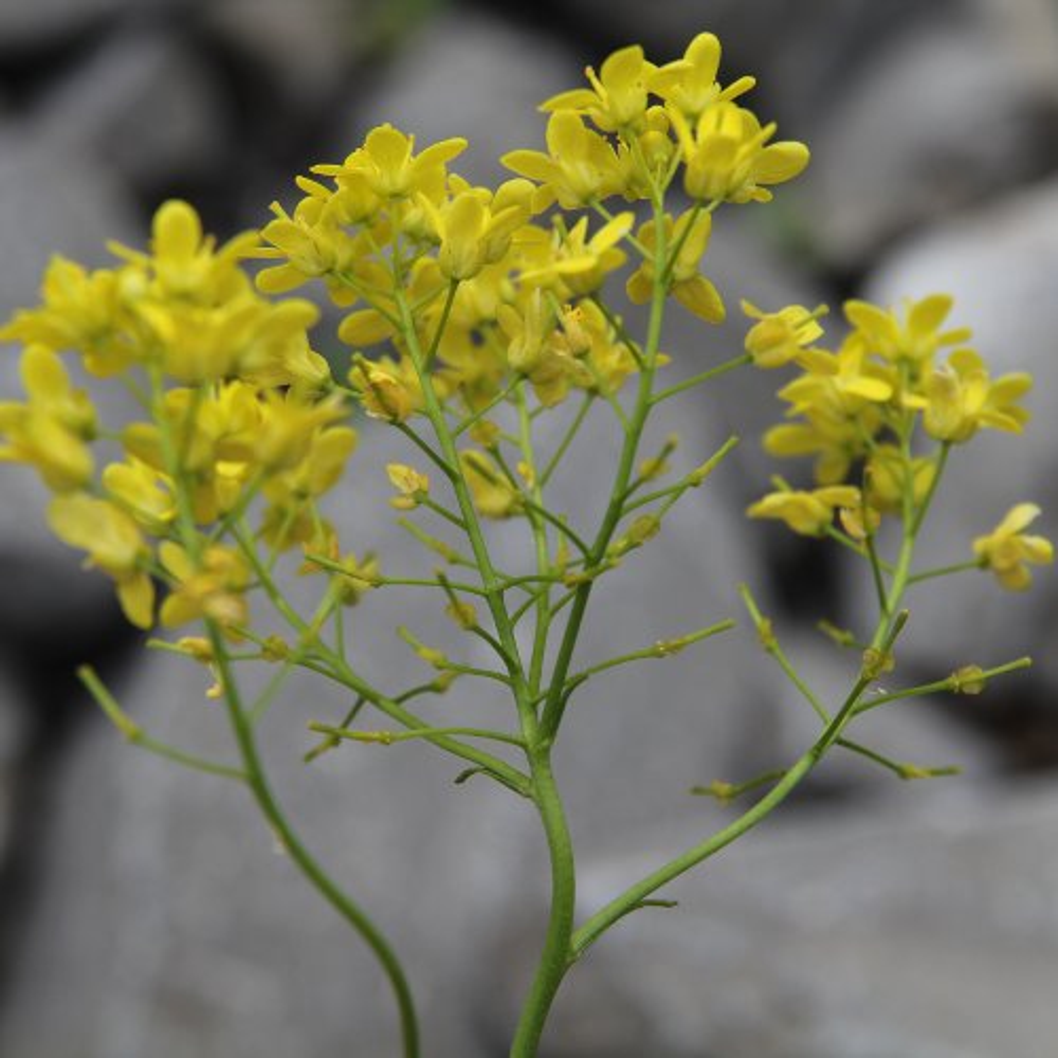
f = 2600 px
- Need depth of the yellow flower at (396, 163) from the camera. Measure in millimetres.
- Approximately 202 mm.
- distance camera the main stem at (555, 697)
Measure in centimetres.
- Close to 19.8 cm.
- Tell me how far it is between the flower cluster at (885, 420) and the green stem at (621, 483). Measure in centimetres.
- 3.8 cm or so.
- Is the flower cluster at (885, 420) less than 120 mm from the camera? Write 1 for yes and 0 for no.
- 0
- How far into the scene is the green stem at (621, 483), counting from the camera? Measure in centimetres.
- Depth: 19.5 cm.
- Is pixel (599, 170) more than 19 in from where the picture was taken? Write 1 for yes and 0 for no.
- 0
